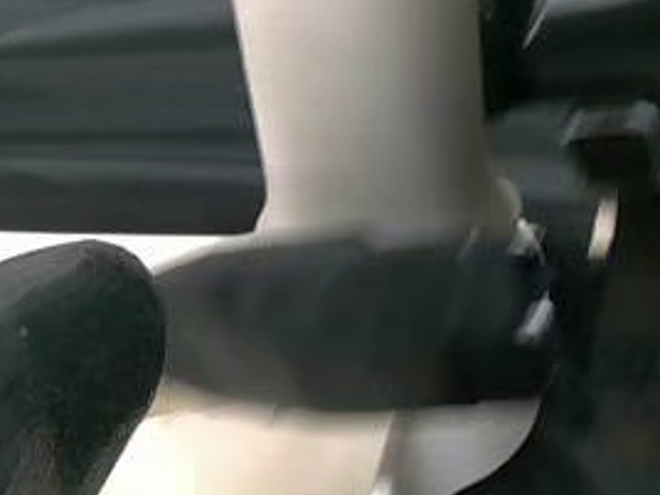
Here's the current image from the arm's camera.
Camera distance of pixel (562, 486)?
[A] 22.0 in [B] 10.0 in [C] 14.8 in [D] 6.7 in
D
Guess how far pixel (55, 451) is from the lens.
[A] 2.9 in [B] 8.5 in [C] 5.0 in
A
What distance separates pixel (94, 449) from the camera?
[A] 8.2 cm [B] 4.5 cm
A
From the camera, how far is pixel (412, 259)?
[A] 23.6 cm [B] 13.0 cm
B
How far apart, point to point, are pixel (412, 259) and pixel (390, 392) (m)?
0.019 m
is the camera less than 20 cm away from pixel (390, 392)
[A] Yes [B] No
A
